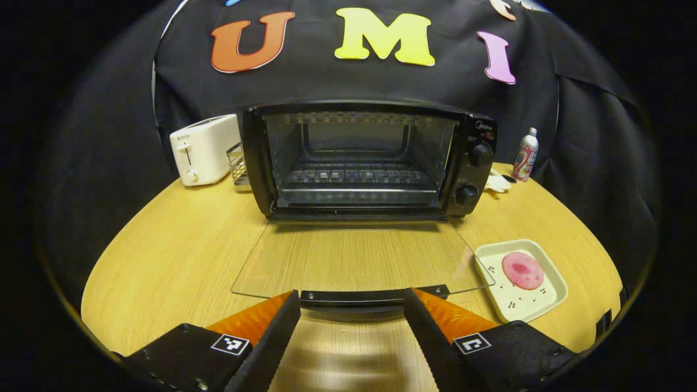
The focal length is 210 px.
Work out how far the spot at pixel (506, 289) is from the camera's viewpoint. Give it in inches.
7.1
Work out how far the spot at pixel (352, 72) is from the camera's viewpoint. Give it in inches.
20.8
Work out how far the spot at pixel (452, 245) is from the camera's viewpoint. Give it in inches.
10.2
